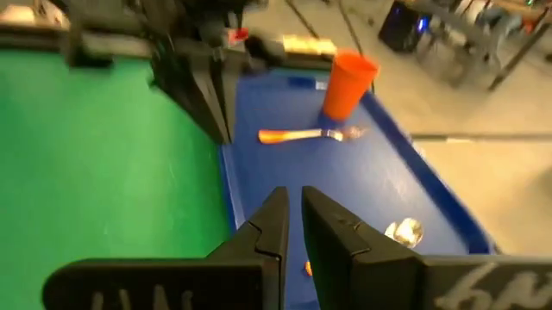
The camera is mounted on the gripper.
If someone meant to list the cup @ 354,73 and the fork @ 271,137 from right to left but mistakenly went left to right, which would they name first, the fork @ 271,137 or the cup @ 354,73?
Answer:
the fork
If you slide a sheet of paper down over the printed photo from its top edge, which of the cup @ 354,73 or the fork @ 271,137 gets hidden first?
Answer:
the cup
